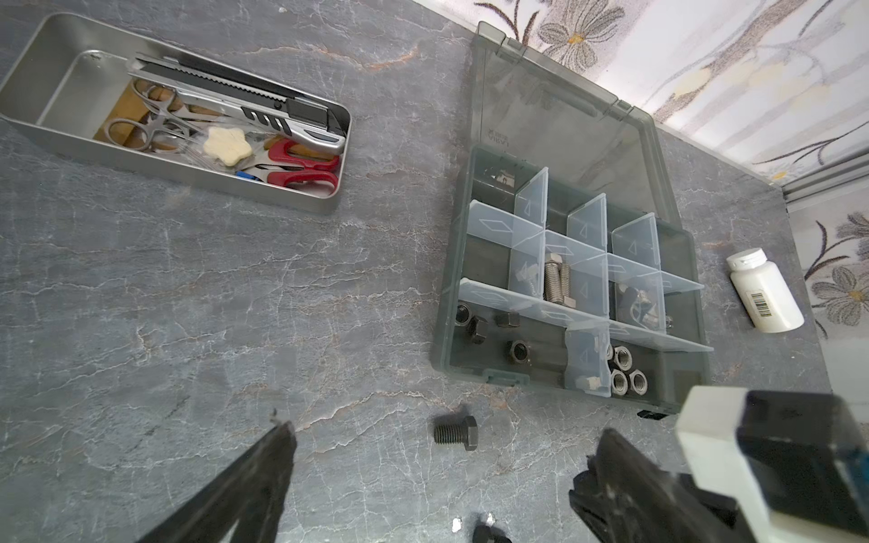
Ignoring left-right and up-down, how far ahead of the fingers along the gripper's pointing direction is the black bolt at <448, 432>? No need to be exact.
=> 4 in.
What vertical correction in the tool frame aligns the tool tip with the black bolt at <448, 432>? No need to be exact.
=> Down: 5 in.
